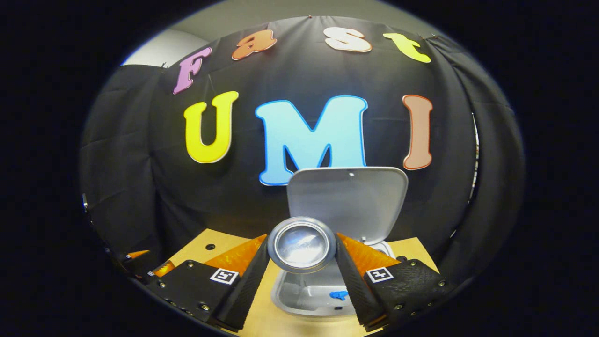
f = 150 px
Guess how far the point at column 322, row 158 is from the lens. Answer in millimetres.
424 millimetres.

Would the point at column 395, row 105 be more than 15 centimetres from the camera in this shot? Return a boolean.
True

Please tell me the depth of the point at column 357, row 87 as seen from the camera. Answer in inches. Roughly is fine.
15 inches.

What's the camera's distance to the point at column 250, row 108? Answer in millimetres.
440 millimetres.

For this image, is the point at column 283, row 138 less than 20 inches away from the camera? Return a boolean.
True

